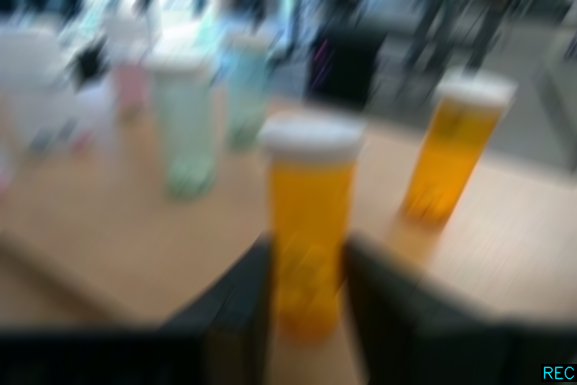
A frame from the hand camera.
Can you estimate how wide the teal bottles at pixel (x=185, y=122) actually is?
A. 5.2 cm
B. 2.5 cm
B.
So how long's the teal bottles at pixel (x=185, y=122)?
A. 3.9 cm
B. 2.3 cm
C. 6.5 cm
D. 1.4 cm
C.
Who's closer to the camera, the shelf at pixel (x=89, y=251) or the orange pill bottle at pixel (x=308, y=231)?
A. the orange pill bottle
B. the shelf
A.
